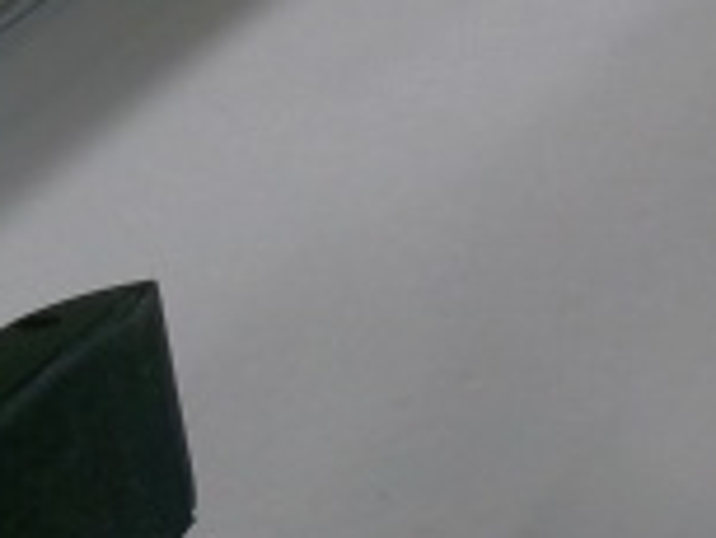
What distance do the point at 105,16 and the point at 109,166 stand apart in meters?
0.042

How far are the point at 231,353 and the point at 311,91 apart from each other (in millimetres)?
57

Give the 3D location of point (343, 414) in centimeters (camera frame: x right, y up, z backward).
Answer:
(-0.2, -2.3, -16.0)

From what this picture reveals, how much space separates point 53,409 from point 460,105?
0.395 feet

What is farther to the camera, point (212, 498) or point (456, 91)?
point (456, 91)

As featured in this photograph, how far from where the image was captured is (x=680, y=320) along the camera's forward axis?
0.503ft

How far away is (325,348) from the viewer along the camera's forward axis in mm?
168

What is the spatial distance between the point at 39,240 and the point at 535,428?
0.322 ft

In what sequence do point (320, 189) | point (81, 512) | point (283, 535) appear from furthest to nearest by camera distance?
1. point (320, 189)
2. point (283, 535)
3. point (81, 512)

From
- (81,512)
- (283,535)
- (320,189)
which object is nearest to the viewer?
(81,512)

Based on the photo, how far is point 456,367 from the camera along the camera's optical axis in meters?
0.159

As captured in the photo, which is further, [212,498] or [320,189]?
[320,189]

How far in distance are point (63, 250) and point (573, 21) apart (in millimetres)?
102

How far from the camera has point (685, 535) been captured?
134mm

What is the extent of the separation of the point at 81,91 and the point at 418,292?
0.087 metres

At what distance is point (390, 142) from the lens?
19.0 centimetres

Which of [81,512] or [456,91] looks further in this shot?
[456,91]

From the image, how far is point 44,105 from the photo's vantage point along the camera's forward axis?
0.217 meters

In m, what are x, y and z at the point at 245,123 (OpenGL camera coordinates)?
(-0.020, 0.027, -0.201)

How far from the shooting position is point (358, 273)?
0.175 m

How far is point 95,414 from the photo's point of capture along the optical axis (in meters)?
0.091

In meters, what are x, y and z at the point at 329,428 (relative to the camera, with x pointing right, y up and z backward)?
(-0.004, -0.025, -0.159)

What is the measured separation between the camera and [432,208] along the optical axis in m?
0.179
